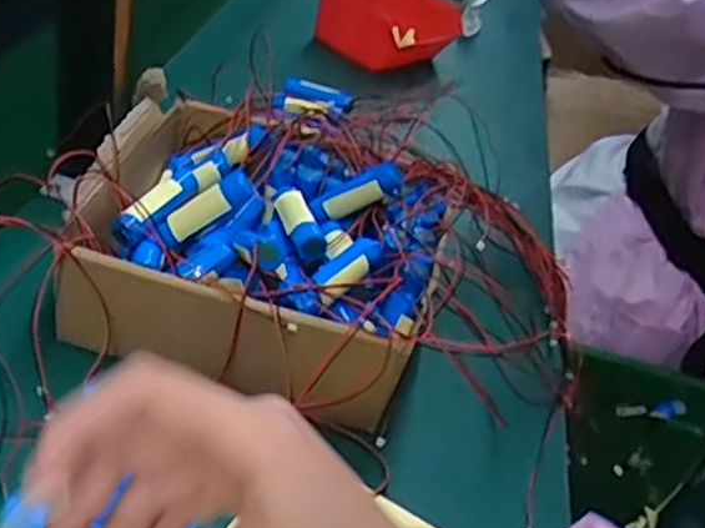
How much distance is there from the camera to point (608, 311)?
2.878ft

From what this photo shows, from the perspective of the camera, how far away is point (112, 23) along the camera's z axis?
0.54 meters

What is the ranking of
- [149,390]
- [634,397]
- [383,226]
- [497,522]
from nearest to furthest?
[149,390] → [497,522] → [383,226] → [634,397]

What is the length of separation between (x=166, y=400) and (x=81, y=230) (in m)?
0.25

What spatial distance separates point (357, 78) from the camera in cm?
88.8

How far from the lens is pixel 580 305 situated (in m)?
0.92

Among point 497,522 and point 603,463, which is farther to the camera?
point 603,463

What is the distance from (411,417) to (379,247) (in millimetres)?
99

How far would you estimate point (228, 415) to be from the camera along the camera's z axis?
233mm

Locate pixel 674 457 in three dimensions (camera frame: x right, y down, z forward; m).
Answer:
(0.354, 0.213, 0.913)

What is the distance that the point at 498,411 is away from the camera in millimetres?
475

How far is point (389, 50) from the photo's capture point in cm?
88.8

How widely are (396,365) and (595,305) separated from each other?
53.0 cm

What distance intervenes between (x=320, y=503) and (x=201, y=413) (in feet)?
0.14

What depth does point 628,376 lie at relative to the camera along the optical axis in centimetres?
87.3

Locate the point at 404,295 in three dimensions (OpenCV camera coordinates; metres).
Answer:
(0.030, 0.018, 0.480)

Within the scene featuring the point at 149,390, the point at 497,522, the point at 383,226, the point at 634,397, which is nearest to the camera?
the point at 149,390

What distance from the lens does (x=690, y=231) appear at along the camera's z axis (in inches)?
34.40

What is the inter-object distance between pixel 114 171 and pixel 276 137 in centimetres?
12.8

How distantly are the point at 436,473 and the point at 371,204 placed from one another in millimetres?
176

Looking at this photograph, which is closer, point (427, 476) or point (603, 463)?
point (427, 476)

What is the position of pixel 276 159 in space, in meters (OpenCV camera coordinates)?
(-0.052, -0.071, 0.562)

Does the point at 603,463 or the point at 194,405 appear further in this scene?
the point at 603,463
